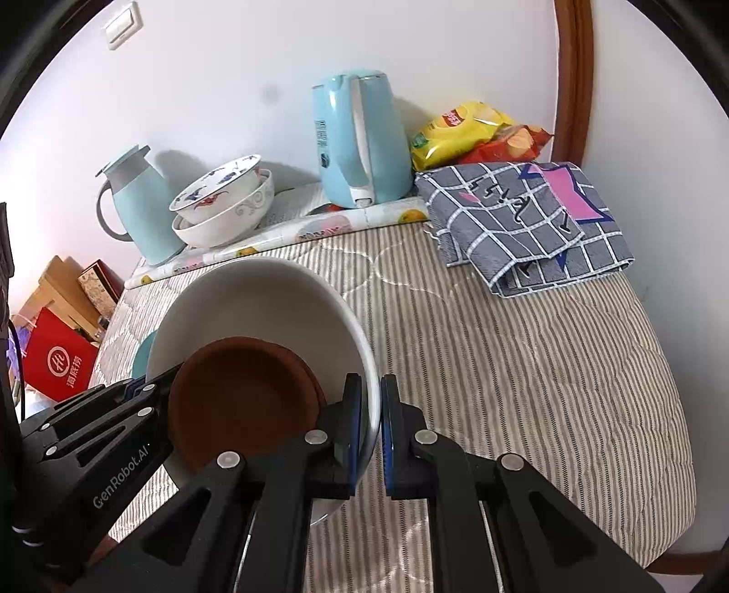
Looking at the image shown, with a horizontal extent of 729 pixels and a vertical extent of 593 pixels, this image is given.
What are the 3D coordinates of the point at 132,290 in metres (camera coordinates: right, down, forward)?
(-0.498, -0.044, 0.426)

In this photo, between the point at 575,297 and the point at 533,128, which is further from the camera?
the point at 533,128

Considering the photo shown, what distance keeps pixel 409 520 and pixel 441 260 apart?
0.921ft

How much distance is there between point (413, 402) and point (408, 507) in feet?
0.31

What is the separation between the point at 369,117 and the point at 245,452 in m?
0.38

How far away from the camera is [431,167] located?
1.289 feet

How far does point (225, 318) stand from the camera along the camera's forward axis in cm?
13.7

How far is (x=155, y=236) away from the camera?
40.5 centimetres

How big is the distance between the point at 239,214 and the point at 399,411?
0.38 meters

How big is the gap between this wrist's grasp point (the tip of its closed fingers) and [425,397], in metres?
0.12

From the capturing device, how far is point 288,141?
0.44 m

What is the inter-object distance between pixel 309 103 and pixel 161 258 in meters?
0.41

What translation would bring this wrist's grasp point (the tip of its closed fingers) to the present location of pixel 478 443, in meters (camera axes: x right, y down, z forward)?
(0.089, 0.075, 0.076)

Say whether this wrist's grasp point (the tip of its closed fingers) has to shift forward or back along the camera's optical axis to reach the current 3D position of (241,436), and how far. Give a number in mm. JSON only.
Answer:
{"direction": "back", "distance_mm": 21}

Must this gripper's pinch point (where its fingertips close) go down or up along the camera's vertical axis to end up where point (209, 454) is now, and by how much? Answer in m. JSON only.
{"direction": "down", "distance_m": 0.027}

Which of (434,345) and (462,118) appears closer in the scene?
(434,345)

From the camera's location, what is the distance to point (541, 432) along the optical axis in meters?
0.20

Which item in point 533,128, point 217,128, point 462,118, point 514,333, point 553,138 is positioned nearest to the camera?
point 514,333

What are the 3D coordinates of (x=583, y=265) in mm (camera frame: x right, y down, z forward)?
(268, -58, 275)

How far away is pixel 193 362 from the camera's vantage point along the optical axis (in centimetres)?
10.8

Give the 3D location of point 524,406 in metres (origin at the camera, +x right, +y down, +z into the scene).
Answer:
(0.138, 0.086, 0.215)

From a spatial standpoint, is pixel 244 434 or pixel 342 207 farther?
pixel 342 207

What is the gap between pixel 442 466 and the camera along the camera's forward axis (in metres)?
0.07

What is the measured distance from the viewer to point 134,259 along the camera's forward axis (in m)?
0.58

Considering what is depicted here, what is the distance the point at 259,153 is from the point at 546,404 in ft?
1.93

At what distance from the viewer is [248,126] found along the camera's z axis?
0.40 metres

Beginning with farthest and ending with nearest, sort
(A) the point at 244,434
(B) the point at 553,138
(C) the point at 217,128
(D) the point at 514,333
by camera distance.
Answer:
(B) the point at 553,138
(C) the point at 217,128
(D) the point at 514,333
(A) the point at 244,434
